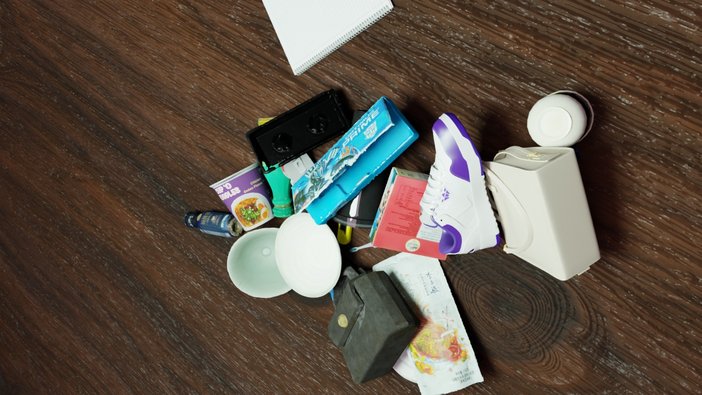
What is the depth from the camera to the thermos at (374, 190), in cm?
93.7
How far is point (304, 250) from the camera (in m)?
1.028
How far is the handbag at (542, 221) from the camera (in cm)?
78.5
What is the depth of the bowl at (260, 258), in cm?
112.8
